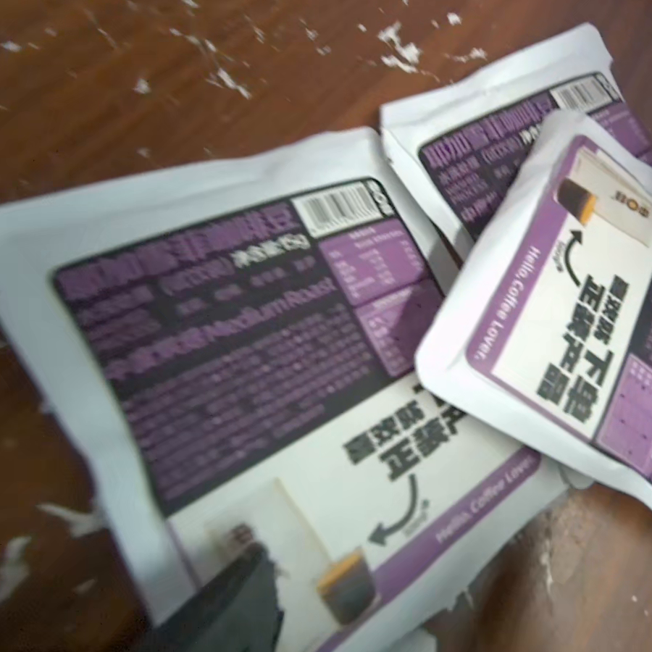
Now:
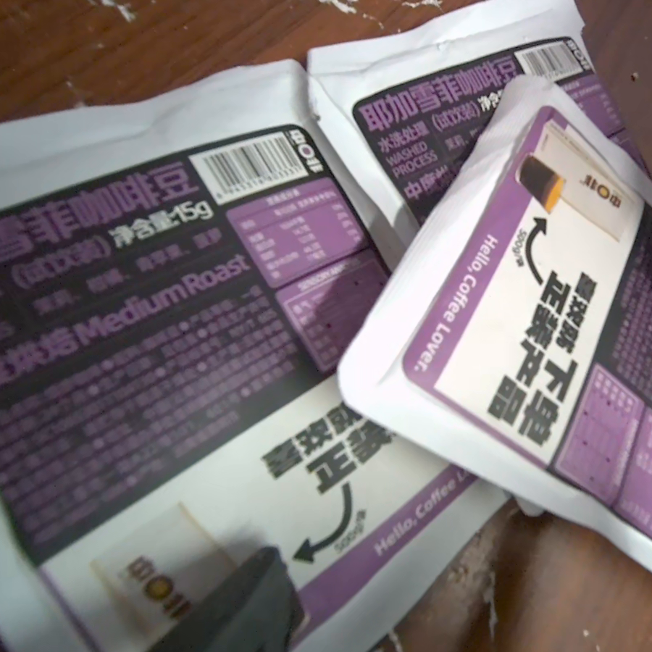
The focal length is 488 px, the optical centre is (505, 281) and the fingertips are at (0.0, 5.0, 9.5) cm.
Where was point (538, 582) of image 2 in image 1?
[589, 549]
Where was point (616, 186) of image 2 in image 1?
[645, 199]
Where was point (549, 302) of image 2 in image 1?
[586, 301]
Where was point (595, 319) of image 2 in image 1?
[628, 315]
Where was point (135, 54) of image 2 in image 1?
[251, 123]
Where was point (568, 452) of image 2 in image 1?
[607, 429]
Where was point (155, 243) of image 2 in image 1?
[265, 265]
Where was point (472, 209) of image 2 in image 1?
[518, 224]
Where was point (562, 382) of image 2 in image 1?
[600, 369]
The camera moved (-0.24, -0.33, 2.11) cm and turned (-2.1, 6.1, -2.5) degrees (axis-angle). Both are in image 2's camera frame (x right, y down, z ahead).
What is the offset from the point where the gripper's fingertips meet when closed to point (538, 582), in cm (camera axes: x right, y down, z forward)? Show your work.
Match in image 1: (589, 549)
Lens distortion: small
Corrected for the turn = (589, 549) rotated by (2.1, -6.1, 2.5) degrees = (524, 526)
Parallax in y = 526 - 582 = -56 px
Pixels from centre = 526 - 281 = 245 px
Depth = (focal length * move down - pixels from centre * move ahead) / parallax = (488 * (-0.33) - 245 * 2.11) / (-56) = (-161.04 - 516.95) / (-56) = -677.99 / (-56) = 12.1 cm
Right of the camera ≈ 0.8 cm
Down from the camera ≈ 6.9 cm
From the fingertips = (right, down, depth) - fingertips = (0.8, 6.9, 12.1) - (0.0, 5.0, 9.5) = (0.8, 1.9, 2.6) cm
If I closed now, would that point be between the fingertips? no
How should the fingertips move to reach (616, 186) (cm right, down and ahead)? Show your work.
Match in image 1: (645, 199)
Lens distortion: small, but non-square pixels can throw off triangulation
Depth ≈ 14.1 cm
Right of the camera = (x - centre x) * depth / focal length = (616 - 505) * 14.1 / 488 = 3.2 cm
Down from the camera = (y - centre y) * depth / focal length = (186 - 281) * 14.1 / 488 = -2.7 cm
From the fingertips = (right, down, depth) - fingertips = (3.2, -2.7, 14.1) - (0.0, 5.0, 9.5) = (3.2, -7.7, 4.6) cm
If I closed now, would that point be between the fingertips? no
